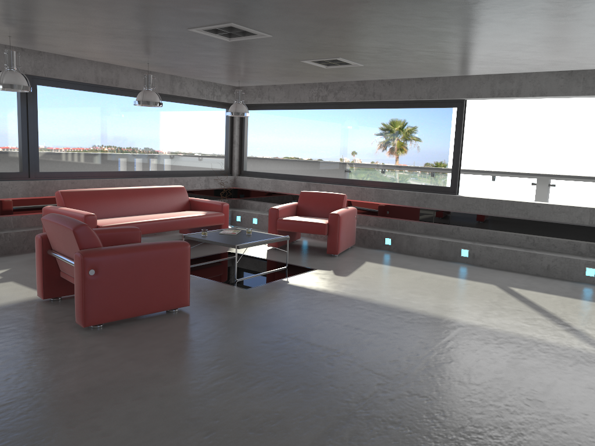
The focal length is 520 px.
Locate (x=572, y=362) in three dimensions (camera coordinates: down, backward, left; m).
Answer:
(1.11, -4.08, -2.17)

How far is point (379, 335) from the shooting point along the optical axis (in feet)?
14.8

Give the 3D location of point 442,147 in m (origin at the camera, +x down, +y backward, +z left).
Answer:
(-1.22, -8.36, -2.35)

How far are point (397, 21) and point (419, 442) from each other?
316cm

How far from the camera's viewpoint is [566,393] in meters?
3.53

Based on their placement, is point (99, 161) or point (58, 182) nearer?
point (58, 182)

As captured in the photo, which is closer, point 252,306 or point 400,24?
point 400,24

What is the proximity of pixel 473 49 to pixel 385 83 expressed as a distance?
3557 mm

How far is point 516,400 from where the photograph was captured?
340 cm

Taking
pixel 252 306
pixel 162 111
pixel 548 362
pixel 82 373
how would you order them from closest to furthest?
pixel 82 373, pixel 548 362, pixel 252 306, pixel 162 111

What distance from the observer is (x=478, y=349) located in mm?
4265

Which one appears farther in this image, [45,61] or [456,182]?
[456,182]

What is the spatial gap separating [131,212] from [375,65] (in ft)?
13.7

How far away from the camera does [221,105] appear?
10.4 meters

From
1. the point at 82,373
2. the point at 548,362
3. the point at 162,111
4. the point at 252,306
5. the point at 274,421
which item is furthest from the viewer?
the point at 162,111

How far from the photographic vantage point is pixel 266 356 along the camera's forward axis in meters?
3.93

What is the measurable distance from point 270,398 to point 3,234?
5304 millimetres

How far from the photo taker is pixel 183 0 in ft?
12.6

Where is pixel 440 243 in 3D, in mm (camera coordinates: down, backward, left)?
(317, -7921, -2202)

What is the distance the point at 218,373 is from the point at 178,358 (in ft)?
1.34

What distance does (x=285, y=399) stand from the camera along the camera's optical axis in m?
3.28

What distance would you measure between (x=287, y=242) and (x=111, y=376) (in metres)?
3.65

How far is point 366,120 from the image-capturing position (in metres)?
9.12
